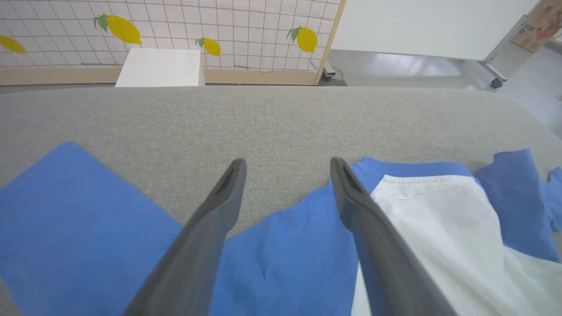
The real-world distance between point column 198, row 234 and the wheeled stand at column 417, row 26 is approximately 1335 millimeters.
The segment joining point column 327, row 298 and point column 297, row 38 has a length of 796 millimeters.
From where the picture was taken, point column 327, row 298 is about 169 millimeters away.
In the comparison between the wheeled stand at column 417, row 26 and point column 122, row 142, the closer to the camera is point column 122, row 142.
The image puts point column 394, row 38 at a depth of 1054 millimeters.
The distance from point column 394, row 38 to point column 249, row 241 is 1229 millimeters.
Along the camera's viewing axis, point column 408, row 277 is 54 millimeters out.
